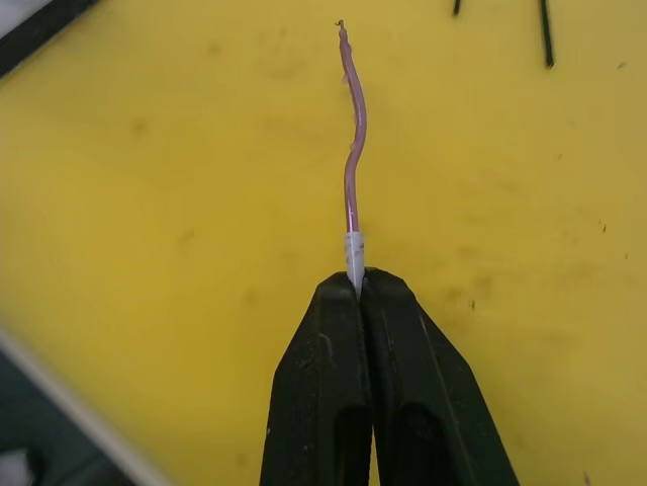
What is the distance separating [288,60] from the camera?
0.557ft

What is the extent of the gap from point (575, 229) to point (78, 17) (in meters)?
0.228

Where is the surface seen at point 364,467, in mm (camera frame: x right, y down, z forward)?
(6, 36, 63)

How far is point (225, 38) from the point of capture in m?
0.172

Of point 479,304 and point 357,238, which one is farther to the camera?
point 479,304

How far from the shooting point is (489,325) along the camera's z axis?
134 millimetres

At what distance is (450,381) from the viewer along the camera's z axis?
6.4cm

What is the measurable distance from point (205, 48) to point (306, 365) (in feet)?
0.515

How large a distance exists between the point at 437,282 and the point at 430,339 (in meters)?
0.071

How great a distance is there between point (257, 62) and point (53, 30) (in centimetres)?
8.9

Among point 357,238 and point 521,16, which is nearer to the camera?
point 357,238

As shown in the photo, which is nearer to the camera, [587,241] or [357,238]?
[357,238]

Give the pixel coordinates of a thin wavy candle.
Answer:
[353, 152]

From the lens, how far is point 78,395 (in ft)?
0.401

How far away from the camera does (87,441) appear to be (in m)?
0.119

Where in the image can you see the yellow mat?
(153,203)

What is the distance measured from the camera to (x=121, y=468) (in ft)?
0.382

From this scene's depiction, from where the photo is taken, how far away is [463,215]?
0.147 meters

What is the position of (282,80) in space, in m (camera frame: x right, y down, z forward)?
(-0.019, -0.070, 0.166)
